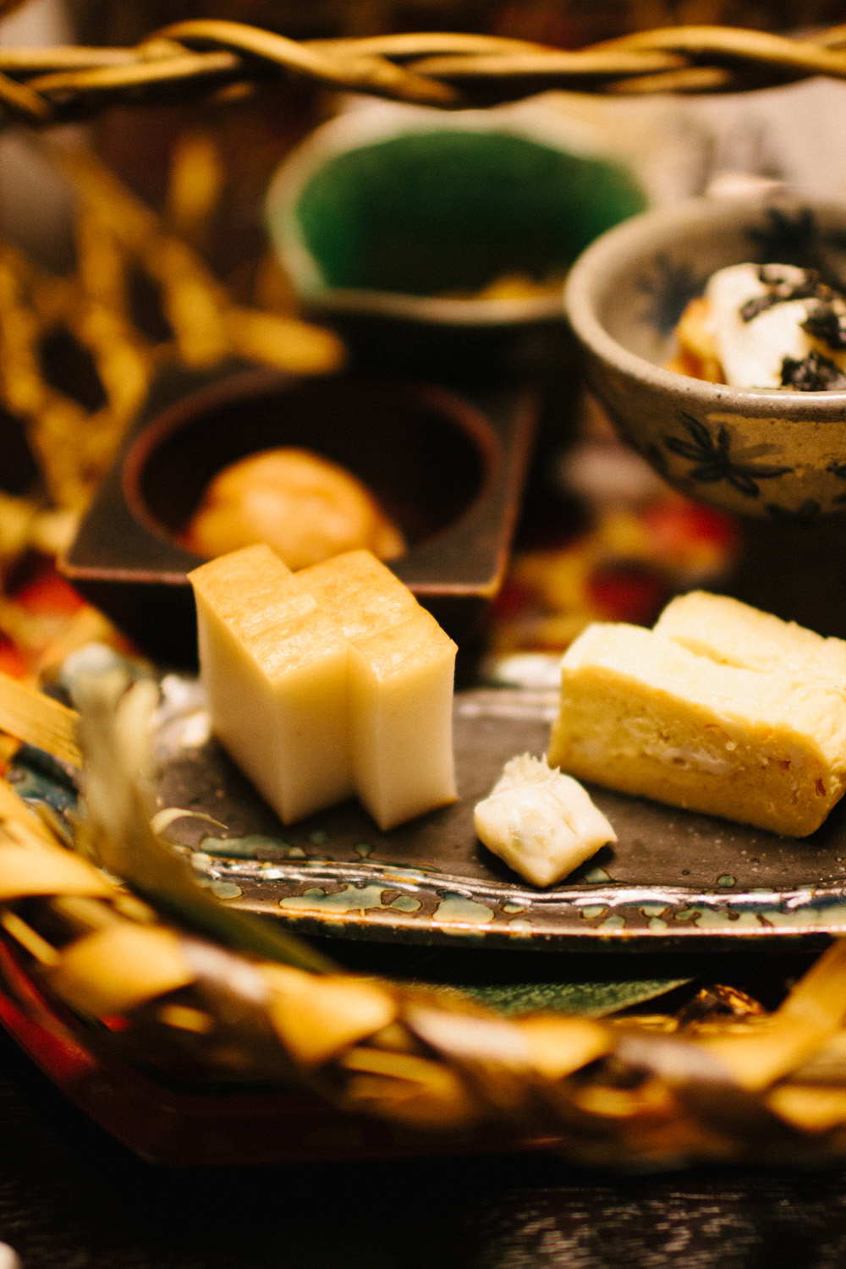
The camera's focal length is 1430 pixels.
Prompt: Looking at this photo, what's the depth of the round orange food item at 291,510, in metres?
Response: approximately 0.268 metres

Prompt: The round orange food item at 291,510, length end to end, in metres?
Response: approximately 0.038 metres

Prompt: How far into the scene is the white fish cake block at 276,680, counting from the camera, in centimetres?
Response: approximately 21.3 centimetres

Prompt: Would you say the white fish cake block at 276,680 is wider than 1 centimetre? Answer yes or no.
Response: yes

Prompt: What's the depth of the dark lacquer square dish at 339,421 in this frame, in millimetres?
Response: approximately 298 millimetres

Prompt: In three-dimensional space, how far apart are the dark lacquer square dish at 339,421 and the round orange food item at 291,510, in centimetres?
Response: approximately 3.7 centimetres

